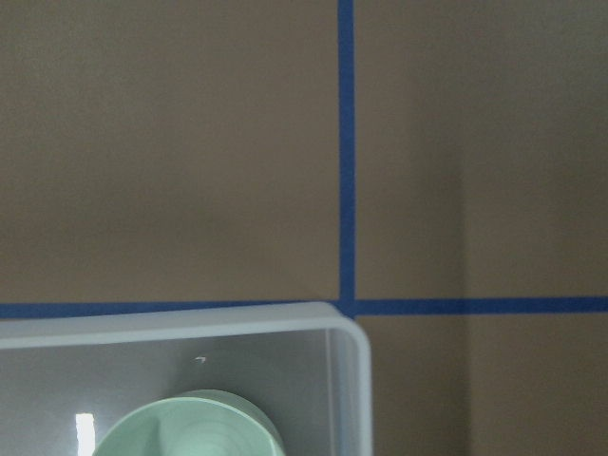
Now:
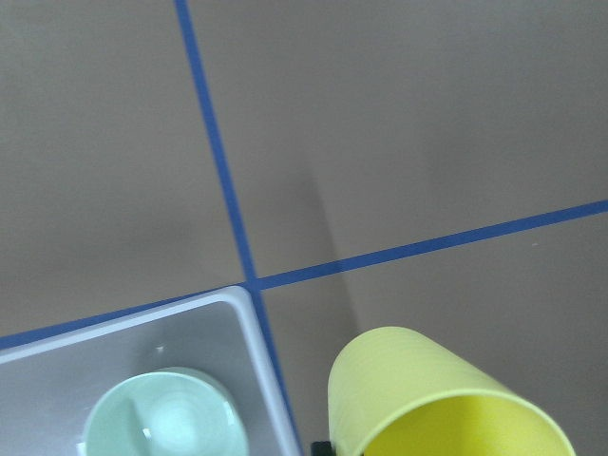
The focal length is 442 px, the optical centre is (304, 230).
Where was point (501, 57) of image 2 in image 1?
out of view
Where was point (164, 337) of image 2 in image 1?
[216, 348]
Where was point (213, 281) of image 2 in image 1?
[296, 290]
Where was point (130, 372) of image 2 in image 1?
[163, 383]
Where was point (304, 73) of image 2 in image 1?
[472, 48]
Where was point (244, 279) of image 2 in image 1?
[338, 296]
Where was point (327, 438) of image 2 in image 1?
out of view
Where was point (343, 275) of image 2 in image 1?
[467, 319]
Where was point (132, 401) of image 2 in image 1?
[158, 423]
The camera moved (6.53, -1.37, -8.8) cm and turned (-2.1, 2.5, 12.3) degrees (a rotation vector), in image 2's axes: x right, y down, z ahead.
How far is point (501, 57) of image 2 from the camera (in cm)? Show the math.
In image 1: out of view, so can't triangulate
Estimated depth ≈ 36.7 cm
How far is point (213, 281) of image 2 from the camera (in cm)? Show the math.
In image 1: (296, 290)
Lens distortion: small
With the camera's turn undone = (296, 290) rotated by (2.1, -2.5, -12.3) degrees = (288, 276)
Shift in x = 288 − 213 = 75 px
Pixels from centre = 288 − 304 = -16 px
Depth = (focal length × move right − pixels from centre × move ahead) / shift = (442 × 6.53 − (-16) × (-8.8)) / 75 = (2886.26 − 140.8) / 75 = 2745.46 / 75 = 36.6 cm
